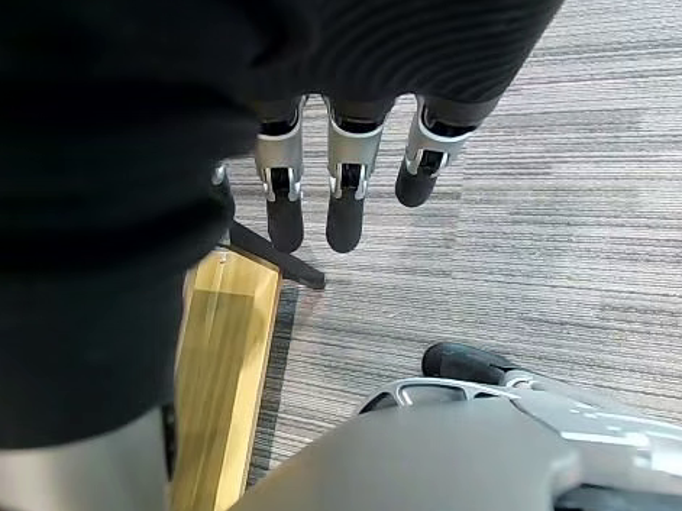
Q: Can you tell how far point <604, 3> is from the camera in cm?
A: 57.2cm.
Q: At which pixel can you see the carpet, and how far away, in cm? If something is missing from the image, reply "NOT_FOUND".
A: <597, 181>, 53.3cm
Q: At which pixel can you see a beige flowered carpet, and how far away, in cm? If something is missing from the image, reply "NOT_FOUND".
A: NOT_FOUND
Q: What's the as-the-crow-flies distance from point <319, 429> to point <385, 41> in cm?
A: 58.3cm.
